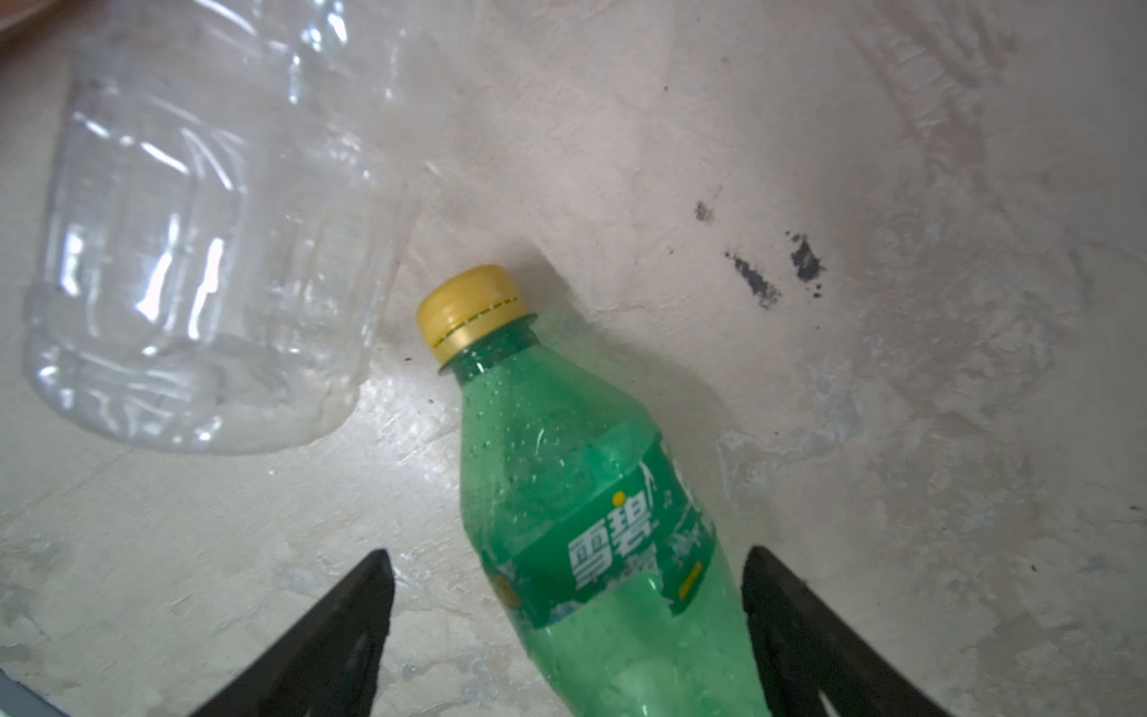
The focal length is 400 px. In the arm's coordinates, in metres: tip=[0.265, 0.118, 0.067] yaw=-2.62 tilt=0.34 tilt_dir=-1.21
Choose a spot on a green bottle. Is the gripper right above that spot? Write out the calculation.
Green bottle: pixel (591, 533)
Going straight down, the gripper lands at: (562, 585)
Offset right in the image ~ 0.007 m
Offset up in the image ~ 0.012 m
Image right, in the arm's axes = (cos(yaw), sin(yaw)) = (cos(-2.62), sin(-2.62)) = (-0.867, -0.498)
Image up, in the arm's axes = (-sin(yaw), cos(yaw)) = (0.498, -0.867)
Move = offset right * image right + offset up * image up = 0.007 * (-0.867, -0.498) + 0.012 * (0.498, -0.867) = (0.000, -0.014) m
New position = tip + move = (0.265, 0.118) + (0.000, -0.014) = (0.265, 0.104) m
Distance to move = sqrt(0.000**2 + (-0.014)**2) = 0.014 m
Lined up (within 0.02 m)? 0.014 < 0.02, so yes
